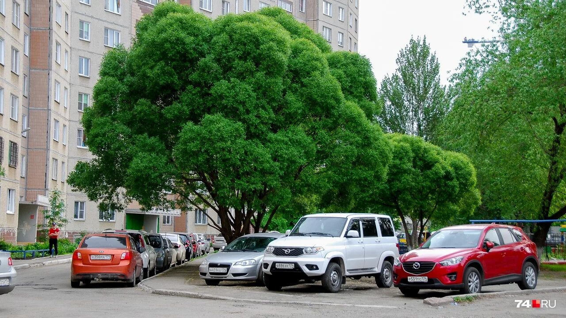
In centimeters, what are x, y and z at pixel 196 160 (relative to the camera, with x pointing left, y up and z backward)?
(290, -5, -2317)

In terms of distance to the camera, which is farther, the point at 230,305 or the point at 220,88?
the point at 220,88

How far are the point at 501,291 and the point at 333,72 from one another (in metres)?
15.4

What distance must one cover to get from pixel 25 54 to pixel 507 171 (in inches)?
1266

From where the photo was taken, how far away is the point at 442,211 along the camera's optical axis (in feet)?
160

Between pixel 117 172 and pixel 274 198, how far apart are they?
6.71 m

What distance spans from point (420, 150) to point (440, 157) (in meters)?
1.45

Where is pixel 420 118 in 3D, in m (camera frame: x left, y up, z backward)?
(-14.79, 4.41, -74.06)

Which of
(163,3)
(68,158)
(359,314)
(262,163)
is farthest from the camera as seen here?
(68,158)

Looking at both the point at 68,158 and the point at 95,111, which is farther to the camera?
the point at 68,158

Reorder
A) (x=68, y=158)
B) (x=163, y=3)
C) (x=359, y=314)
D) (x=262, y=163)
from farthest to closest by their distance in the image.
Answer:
(x=68, y=158)
(x=163, y=3)
(x=262, y=163)
(x=359, y=314)

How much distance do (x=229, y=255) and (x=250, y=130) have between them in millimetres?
5397

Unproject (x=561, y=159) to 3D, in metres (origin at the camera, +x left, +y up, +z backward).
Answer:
(-10.76, -0.03, -26.55)

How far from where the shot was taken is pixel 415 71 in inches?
2948

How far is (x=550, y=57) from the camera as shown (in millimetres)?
22453

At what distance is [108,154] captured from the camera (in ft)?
86.1

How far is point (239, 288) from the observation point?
742 inches

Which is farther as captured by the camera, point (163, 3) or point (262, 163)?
point (163, 3)

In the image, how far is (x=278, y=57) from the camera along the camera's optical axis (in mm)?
24625

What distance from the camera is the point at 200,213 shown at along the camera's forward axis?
66.1m

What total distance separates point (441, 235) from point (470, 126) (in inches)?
378

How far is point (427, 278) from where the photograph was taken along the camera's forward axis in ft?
51.0

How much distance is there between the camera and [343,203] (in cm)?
3097
